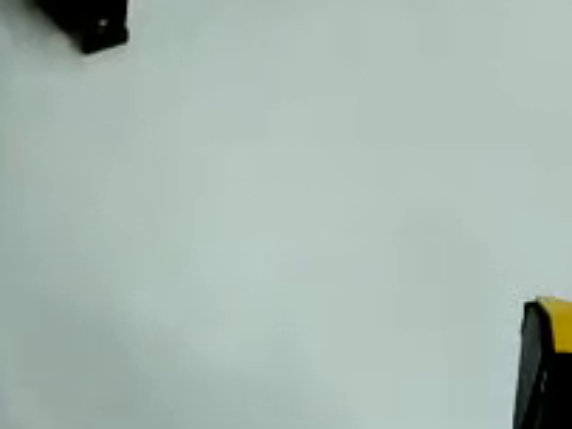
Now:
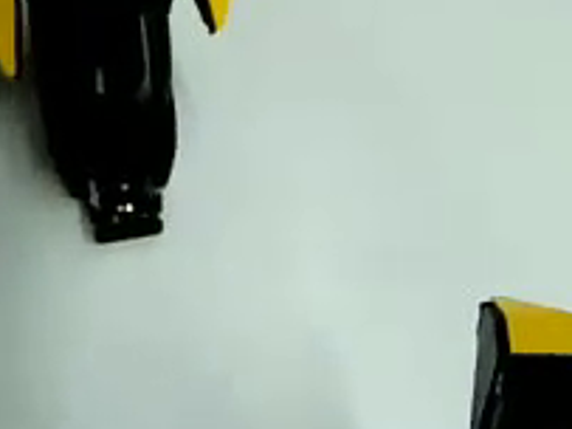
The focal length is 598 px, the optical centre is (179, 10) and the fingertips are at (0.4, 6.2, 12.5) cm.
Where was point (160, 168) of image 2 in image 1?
out of view
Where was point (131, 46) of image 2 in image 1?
out of view
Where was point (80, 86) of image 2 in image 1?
out of view
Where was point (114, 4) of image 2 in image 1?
out of view
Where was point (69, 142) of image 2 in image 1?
out of view
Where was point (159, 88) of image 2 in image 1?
out of view
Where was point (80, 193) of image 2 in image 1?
[64, 21]
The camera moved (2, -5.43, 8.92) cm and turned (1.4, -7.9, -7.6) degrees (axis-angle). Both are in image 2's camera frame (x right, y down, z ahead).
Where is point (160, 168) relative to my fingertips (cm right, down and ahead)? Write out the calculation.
Match in image 1: out of view, so can't triangulate
Estimated depth: about 19.9 cm
Right of the camera: about -0.7 cm
Down from the camera: about 5.4 cm
From the fingertips = (right, down, depth) - fingertips = (-0.7, 5.4, 19.9) - (0.4, 6.2, 12.5) = (-1.1, -0.8, 7.4) cm
Between the fingers? no
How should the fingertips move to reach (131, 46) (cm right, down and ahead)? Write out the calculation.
Match in image 1: out of view, so can't triangulate
Estimated depth: about 19.0 cm
Right of the camera = (x - centre x) * depth / focal length = (131 - 179) * 19.0 / 598 = -1.5 cm
Down from the camera = (y - centre y) * depth / focal length = (46 - 10) * 19.0 / 598 = 1.1 cm
From the fingertips = (right, down, depth) - fingertips = (-1.5, 1.1, 19.0) - (0.4, 6.2, 12.5) = (-1.9, -5.1, 6.5) cm
Between the fingers? no
